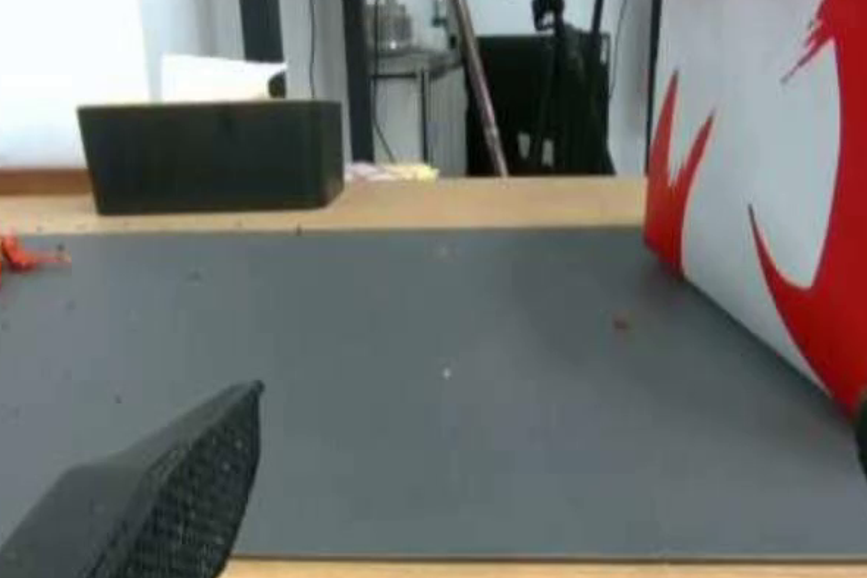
Next: overall length of the black tissue box near x=213, y=153. [mm]
236 millimeters.
distance camera the black tissue box near x=213, y=153
[mm]
665 millimeters.
